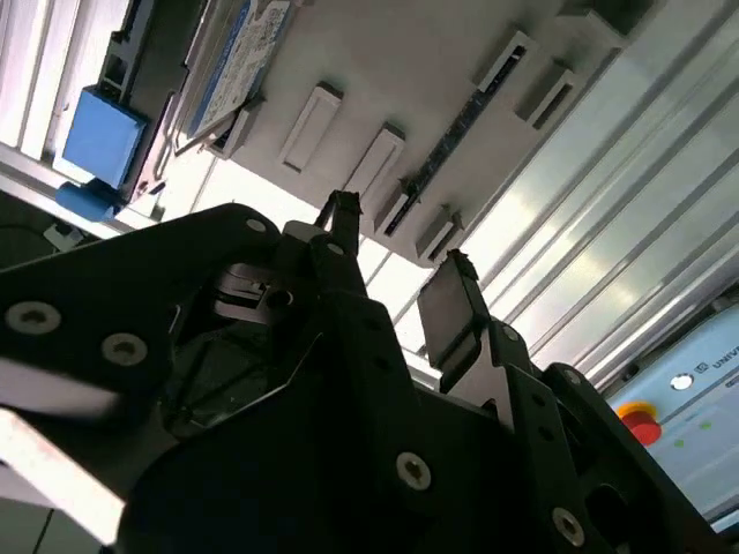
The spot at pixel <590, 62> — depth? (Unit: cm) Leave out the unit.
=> 27.4
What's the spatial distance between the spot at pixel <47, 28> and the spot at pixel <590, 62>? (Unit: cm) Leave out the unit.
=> 32.8
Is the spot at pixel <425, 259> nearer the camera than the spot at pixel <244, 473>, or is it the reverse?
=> spot at pixel <244, 473>
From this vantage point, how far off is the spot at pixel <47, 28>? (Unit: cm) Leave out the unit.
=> 27.4
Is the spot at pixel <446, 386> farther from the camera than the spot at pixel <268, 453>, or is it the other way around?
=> spot at pixel <446, 386>
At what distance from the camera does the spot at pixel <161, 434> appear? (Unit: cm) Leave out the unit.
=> 6.5
